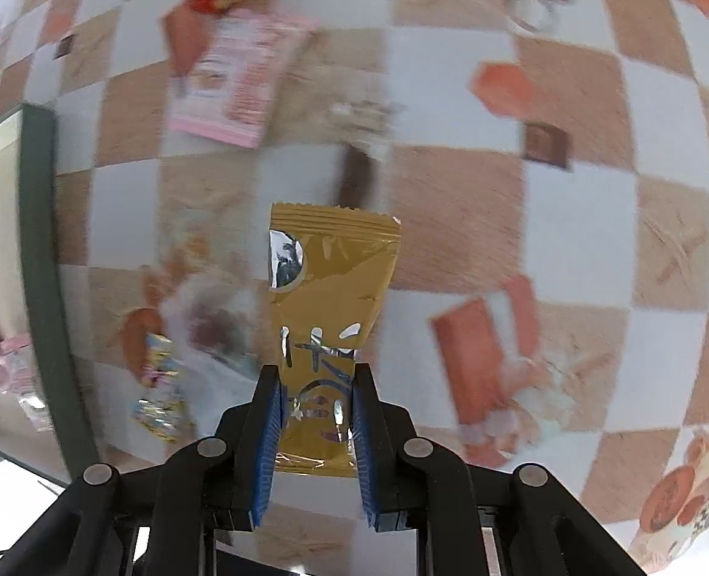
What's the depth of the gold snack packet near (x=325, y=301) in this frame? (Unit: inches) Just the number.
3.9
What's the depth of the spot at (x=522, y=440) in this frame? (Unit: inches) Just the number.
6.5
What's the depth of the spot at (x=597, y=400) in this frame? (Unit: inches) Just the number.
6.2
What's the depth of the box near (x=37, y=240) in this frame? (Unit: inches) Just the number.
8.1
What's the depth of the spot at (x=631, y=376) in this frame? (Unit: inches) Just the number.
6.0
What's the depth of the spot at (x=487, y=2) in this frame? (Unit: inches) Just the number.
5.7
Would the spot at (x=377, y=465) be more than 1 inch from the camera in this shot?
Yes.
Along the viewing direction, how far away is the spot at (x=559, y=16)? (Unit: inches) Just the number.
5.5
